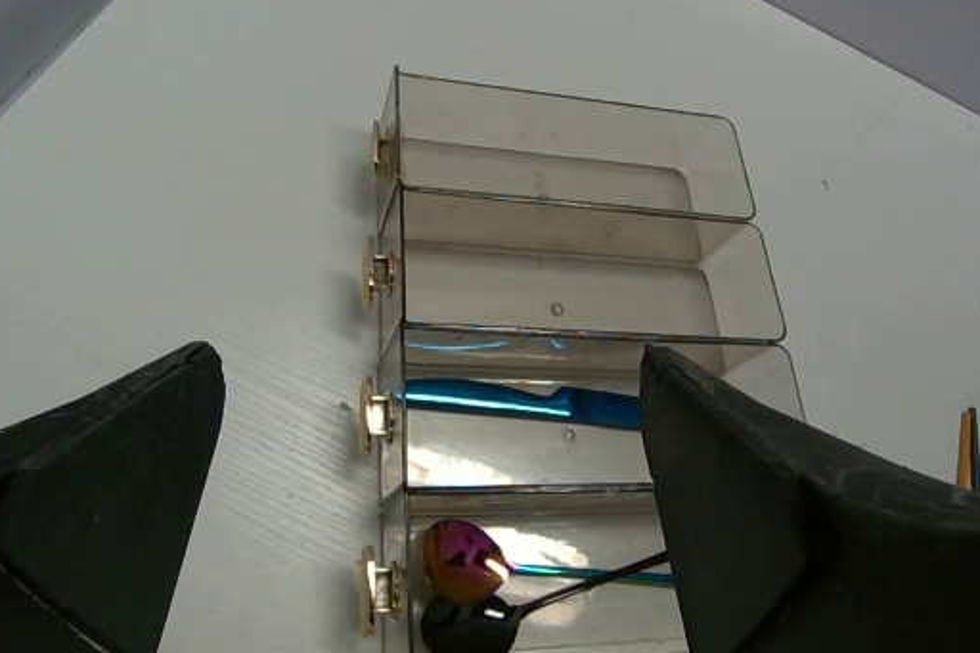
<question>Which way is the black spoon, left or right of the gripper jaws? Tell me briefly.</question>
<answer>My answer: right.</answer>
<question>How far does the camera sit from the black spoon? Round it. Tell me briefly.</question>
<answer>Depth: 35 centimeters.</answer>
